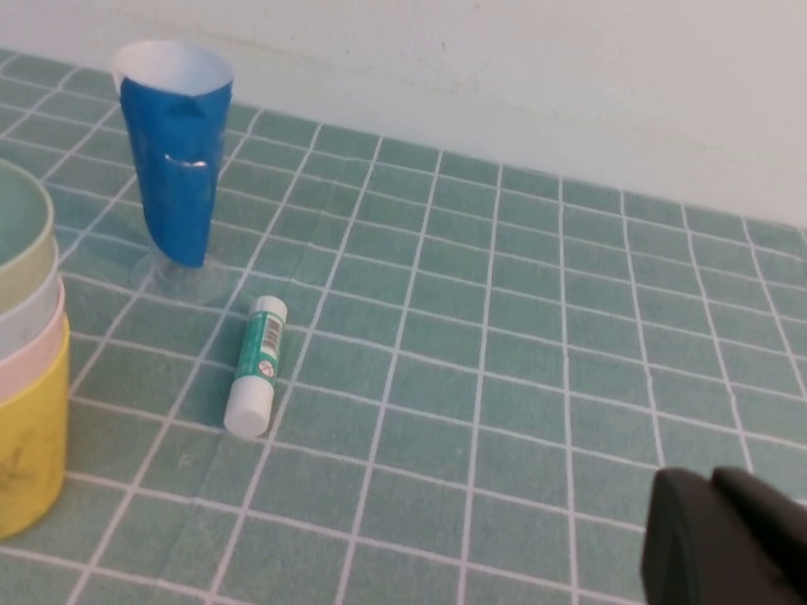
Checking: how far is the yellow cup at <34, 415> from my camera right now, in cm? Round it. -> 26cm
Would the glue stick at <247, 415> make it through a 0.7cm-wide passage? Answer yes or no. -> No
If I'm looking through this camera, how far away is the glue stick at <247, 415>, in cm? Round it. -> 35cm
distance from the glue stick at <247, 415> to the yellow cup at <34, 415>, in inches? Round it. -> 4in
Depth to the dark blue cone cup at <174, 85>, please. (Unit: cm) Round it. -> 38cm
